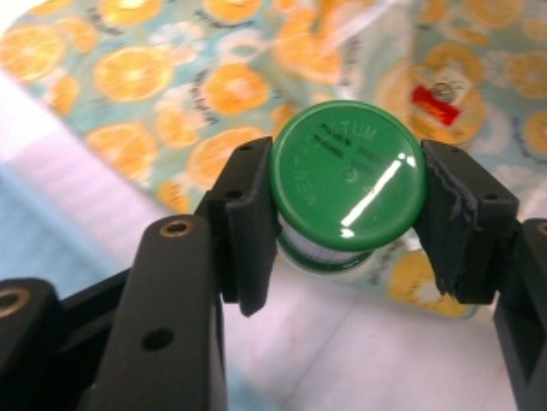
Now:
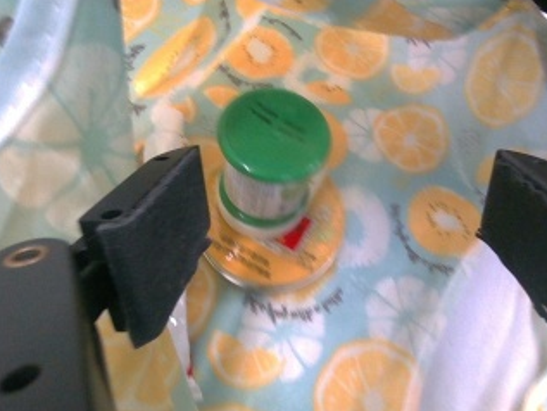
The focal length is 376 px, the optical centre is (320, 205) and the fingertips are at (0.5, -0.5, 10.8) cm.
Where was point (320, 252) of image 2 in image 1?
[465, 131]
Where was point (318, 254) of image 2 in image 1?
[464, 131]
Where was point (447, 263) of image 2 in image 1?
out of view
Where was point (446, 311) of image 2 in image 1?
out of view
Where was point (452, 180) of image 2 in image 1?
out of view
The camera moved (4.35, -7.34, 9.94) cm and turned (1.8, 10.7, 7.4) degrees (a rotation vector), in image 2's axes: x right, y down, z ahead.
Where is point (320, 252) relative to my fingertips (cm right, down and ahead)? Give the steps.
Match in image 1: (465, 131)
Lens distortion: small
Without the rotation = (465, 131) rotated by (-1.8, -10.7, -7.4) degrees = (379, 134)
Shift in y = 134 - 252 = -118 px
Pixels from centre = 134 - 205 = -71 px
Depth = (focal length · move down - pixels from centre · move ahead) / shift = (376 · (-7.34) - (-71) · 9.94) / (-118) = (-2759.84 - (-705.74)) / (-118) = -2054.1 / (-118) = 17.4 cm
Right of the camera = (x - centre x) · depth / focal length = (320 - 320) · 17.4 / 376 = 0.0 cm
Down from the camera = (y - centre y) · depth / focal length = (252 - 205) · 17.4 / 376 = 2.2 cm
Offset = (right, down, depth) - fingertips = (0.0, 2.2, 17.4) - (0.5, -0.5, 10.8) = (-0.5, 2.7, 6.6) cm
Would the fingertips close on that exact spot? no
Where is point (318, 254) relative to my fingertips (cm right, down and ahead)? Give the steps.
Match in image 1: (464, 131)
Lens distortion: small
Without the rotation = (464, 131) rotated by (-1.8, -10.7, -7.4) degrees = (378, 134)
Shift in y = 134 - 254 = -120 px
Pixels from centre = 134 - 205 = -71 px
Depth = (focal length · move down - pixels from centre · move ahead) / shift = (376 · (-7.34) - (-71) · 9.94) / (-120) = (-2759.84 - (-705.74)) / (-120) = -2054.1 / (-120) = 17.1 cm
Right of the camera = (x - centre x) · depth / focal length = (318 - 320) · 17.1 / 376 = -0.1 cm
Down from the camera = (y - centre y) · depth / focal length = (254 - 205) · 17.1 / 376 = 2.2 cm
Offset = (right, down, depth) - fingertips = (-0.1, 2.2, 17.1) - (0.5, -0.5, 10.8) = (-0.6, 2.7, 6.3) cm
Would the fingertips close on that exact spot? no
